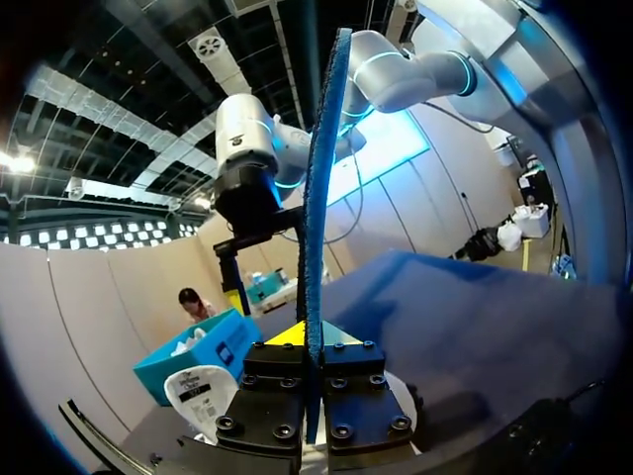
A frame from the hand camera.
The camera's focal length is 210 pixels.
Question: distance from camera to the spot at pixel (187, 225)?
Answer: About 6.7 m.

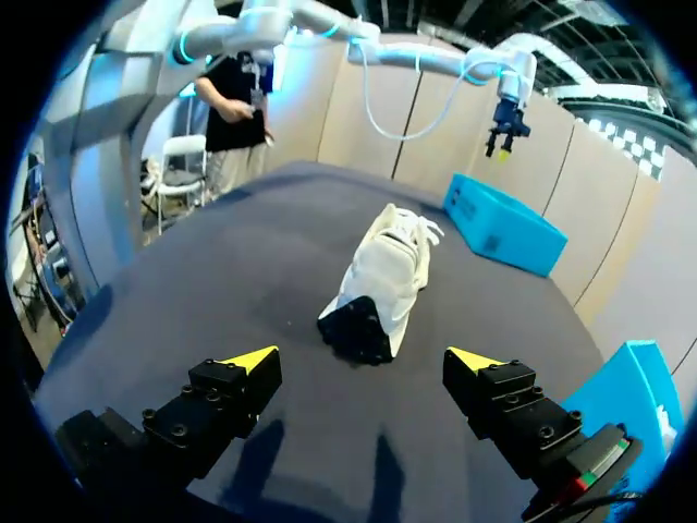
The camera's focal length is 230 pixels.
Question: distance from camera to the spot at pixel (427, 116)?
Answer: About 1.4 m.

